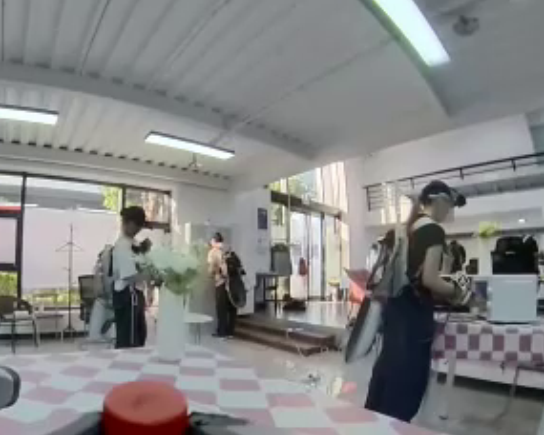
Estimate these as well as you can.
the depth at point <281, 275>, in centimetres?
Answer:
510.3 centimetres
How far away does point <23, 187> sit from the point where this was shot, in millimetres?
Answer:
3081 millimetres
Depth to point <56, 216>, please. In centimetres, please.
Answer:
337.4 centimetres
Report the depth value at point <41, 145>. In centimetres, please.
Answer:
322.1 centimetres
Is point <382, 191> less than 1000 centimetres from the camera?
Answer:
yes
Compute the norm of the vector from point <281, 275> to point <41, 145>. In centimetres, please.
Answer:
442.6 centimetres
